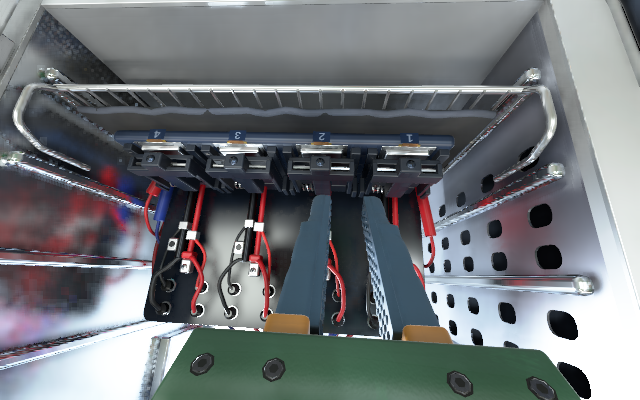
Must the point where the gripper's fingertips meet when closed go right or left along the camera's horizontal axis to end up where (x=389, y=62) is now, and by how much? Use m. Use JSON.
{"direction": "right", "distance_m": 0.033}

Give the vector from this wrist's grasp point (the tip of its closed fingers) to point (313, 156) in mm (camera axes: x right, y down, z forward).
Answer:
(-22, -34, 2)

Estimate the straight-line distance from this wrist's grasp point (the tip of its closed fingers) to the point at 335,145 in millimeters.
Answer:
43

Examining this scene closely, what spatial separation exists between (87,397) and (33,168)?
177 millimetres

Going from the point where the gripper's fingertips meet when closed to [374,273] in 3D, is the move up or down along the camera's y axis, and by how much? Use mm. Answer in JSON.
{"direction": "down", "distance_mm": 26}

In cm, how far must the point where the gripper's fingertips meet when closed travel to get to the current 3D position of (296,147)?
5.5

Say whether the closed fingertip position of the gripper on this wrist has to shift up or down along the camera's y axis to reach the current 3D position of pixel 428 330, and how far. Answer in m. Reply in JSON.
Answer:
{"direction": "down", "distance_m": 0.032}

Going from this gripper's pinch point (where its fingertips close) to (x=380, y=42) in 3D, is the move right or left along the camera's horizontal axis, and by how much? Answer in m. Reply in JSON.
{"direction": "right", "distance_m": 0.023}

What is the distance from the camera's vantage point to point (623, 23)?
4.96 inches

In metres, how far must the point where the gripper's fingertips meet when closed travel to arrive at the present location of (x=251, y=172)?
0.071

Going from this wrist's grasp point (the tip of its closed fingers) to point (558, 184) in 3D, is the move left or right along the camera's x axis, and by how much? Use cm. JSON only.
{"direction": "right", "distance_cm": 10.2}

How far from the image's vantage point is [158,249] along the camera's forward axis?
232 millimetres

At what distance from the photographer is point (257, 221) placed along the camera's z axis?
0.235 meters

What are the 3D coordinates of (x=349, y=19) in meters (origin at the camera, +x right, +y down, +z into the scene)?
(0.018, -0.111, 0.154)

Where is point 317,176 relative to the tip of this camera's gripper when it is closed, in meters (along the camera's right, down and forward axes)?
(-0.019, -0.021, 0.010)

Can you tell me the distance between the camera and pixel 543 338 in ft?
0.434

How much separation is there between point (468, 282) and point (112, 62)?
1.068 ft

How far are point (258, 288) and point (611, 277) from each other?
0.211 meters

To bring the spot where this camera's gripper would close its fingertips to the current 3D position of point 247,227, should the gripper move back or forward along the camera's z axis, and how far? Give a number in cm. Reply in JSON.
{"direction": "forward", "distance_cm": 5.3}

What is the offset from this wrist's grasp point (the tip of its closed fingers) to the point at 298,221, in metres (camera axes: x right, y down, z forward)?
(-0.037, 0.015, 0.065)
